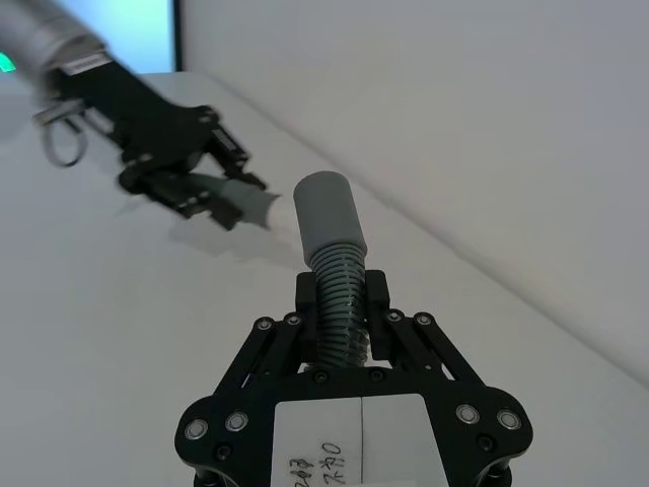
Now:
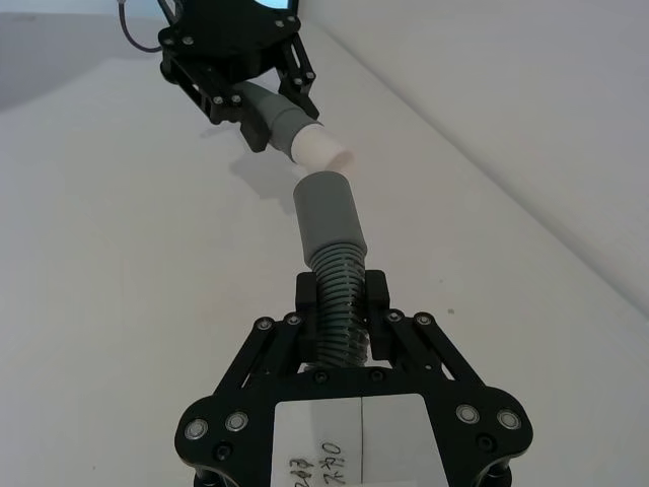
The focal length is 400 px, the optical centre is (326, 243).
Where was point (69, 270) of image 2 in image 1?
out of view
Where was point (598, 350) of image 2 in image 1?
[504, 363]
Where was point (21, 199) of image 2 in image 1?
out of view
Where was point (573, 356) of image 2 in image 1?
[483, 374]
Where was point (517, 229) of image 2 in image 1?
[416, 255]
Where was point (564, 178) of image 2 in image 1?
[449, 201]
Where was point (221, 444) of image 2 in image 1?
on the gripper
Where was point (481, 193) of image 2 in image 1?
[378, 224]
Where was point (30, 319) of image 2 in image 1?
out of view
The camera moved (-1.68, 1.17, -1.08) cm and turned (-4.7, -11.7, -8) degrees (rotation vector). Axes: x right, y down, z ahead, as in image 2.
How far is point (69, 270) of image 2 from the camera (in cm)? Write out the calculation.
In image 1: out of view, so can't triangulate
Depth ≈ 30.5 cm
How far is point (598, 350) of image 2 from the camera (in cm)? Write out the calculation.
In image 1: (504, 363)
Lens distortion: small
Corrected for the turn = (504, 363) rotated by (4.7, 11.7, 8) degrees = (588, 371)
Disparity in y = 371 − 350 = 21 px
Pixels from centre = 371 − 243 = 128 px
Depth = (focal length × move down − pixels from centre × move ahead) ÷ disparity = (400 × 1.17 − 128 × (-1.08)) ÷ 21 = (468 − (-138.24)) ÷ 21 = 606.24 ÷ 21 = 28.9 cm
